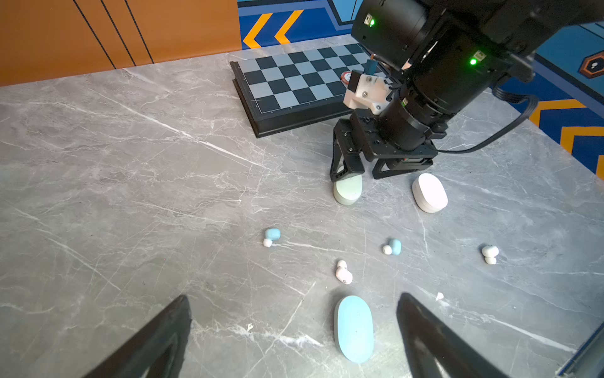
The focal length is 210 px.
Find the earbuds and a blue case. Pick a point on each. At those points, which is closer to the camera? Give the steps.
Earbuds: at (343, 272), depth: about 27.2 cm
Blue case: at (354, 328), depth: about 23.3 cm
Depths: 23.3 < 27.2
Answer: blue case
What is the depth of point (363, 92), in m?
0.29
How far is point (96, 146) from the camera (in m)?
0.34
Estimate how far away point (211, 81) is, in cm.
43.9
